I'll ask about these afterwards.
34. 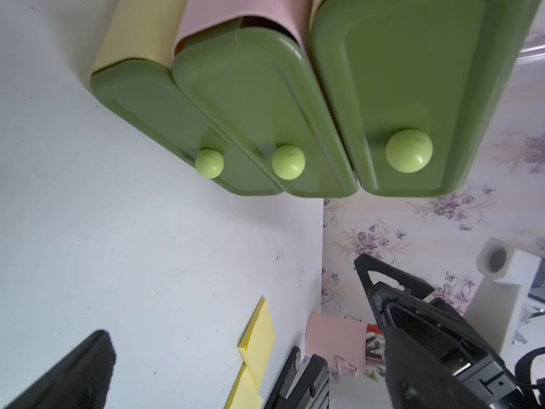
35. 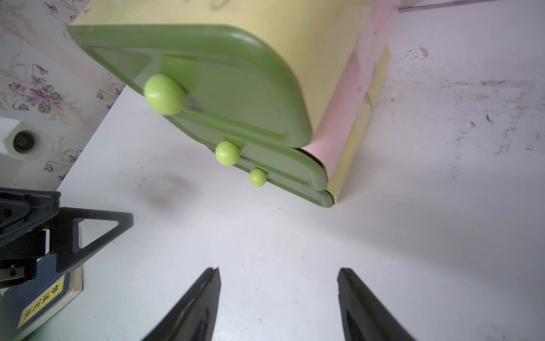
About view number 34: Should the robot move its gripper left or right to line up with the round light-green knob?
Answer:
right
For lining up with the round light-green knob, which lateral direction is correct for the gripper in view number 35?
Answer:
left
